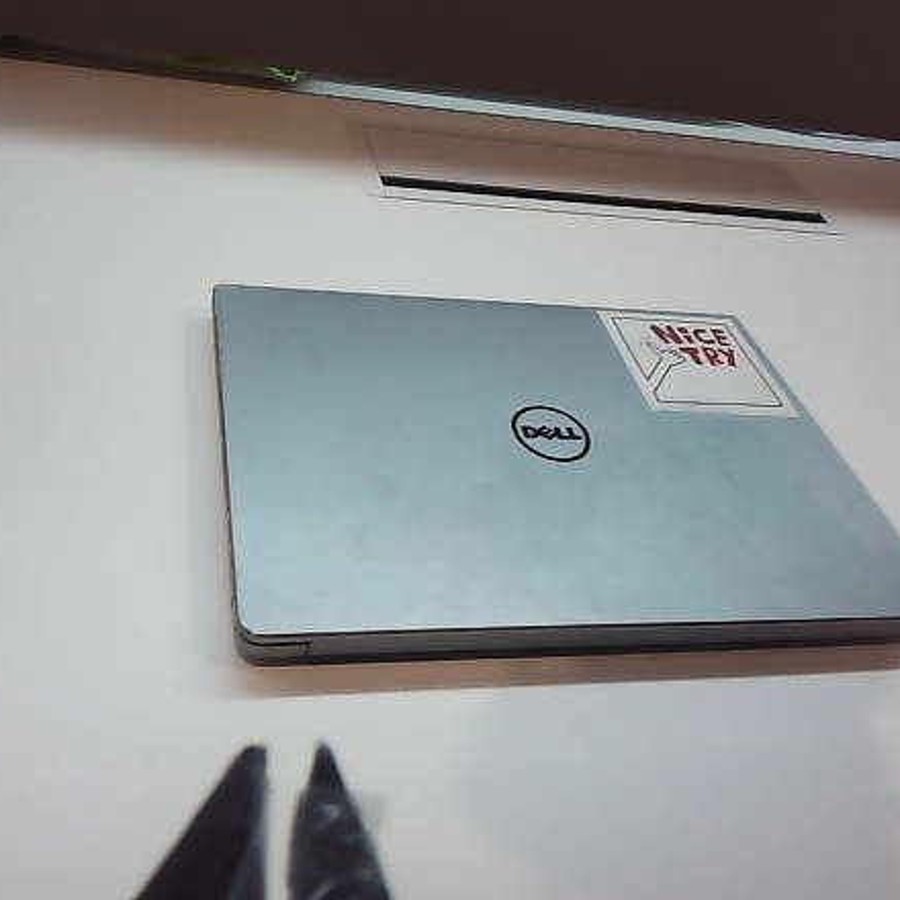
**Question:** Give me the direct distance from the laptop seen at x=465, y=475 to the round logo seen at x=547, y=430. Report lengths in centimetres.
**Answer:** 6.1 cm.

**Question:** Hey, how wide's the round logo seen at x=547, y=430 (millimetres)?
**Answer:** 40 mm.

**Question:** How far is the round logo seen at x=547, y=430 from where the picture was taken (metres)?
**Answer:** 0.469 m.

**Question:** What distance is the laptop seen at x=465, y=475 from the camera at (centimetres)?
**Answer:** 43.3 cm.

